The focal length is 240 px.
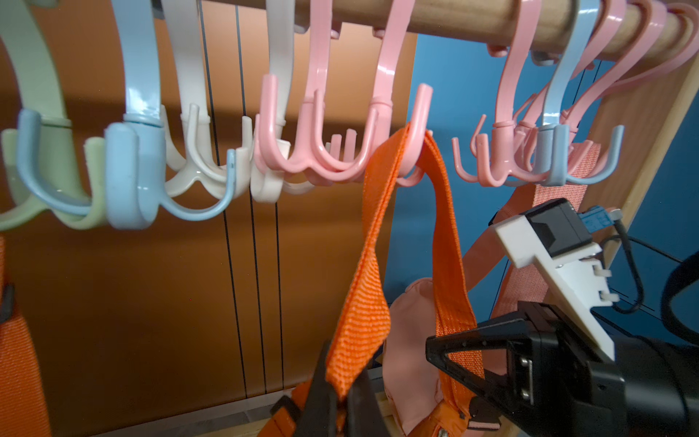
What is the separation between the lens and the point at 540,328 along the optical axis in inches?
6.59

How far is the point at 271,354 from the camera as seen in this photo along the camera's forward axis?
46.7cm

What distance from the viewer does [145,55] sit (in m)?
0.108

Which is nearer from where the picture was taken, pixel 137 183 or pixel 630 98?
pixel 137 183

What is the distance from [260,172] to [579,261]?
0.200m

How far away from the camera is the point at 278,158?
119 millimetres

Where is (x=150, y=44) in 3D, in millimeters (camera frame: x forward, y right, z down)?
(107, -84, -70)

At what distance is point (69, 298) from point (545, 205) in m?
0.547

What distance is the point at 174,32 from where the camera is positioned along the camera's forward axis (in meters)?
0.110

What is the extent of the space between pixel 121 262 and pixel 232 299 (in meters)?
0.155

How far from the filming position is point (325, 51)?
4.76 inches

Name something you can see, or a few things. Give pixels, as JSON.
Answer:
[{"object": "pink hook", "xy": [422, 110]}]

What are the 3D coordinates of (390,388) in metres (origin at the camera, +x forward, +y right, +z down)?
(0.415, 0.082, 0.276)

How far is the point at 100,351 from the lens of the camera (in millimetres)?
374

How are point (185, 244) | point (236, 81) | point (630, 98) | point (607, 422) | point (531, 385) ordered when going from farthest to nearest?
point (185, 244) > point (236, 81) > point (630, 98) > point (531, 385) > point (607, 422)

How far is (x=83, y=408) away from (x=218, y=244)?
35.5 centimetres

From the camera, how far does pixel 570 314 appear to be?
6.23 inches

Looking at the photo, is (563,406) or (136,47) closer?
(136,47)
